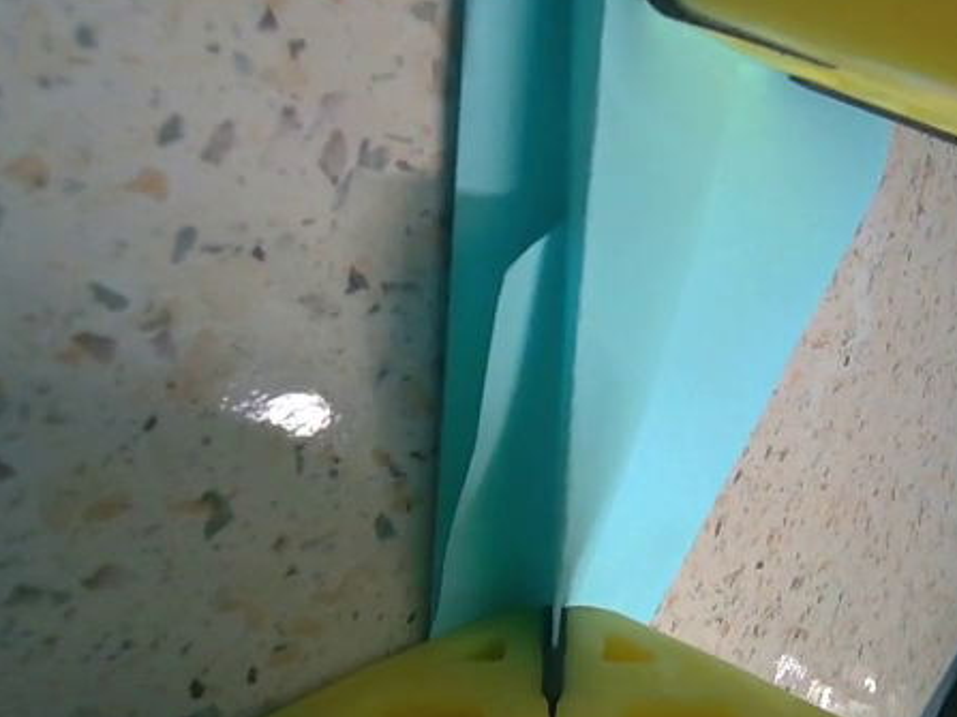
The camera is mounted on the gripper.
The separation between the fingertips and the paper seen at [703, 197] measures 0.055 m.
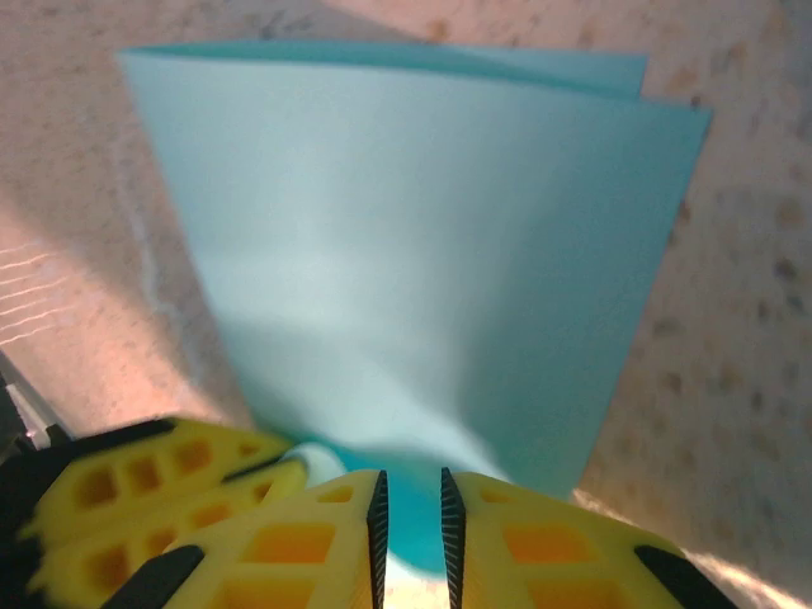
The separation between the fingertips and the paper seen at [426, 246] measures 0.046 m.
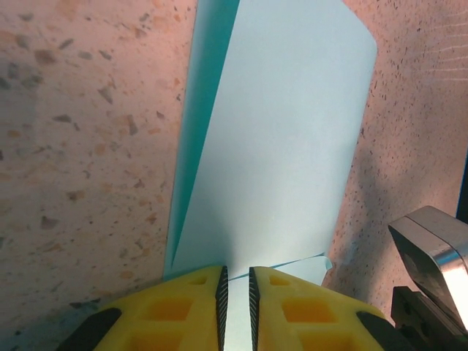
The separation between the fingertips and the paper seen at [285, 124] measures 0.057 m.
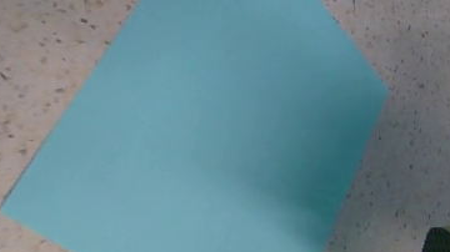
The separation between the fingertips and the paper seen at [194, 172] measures 0.147 m.
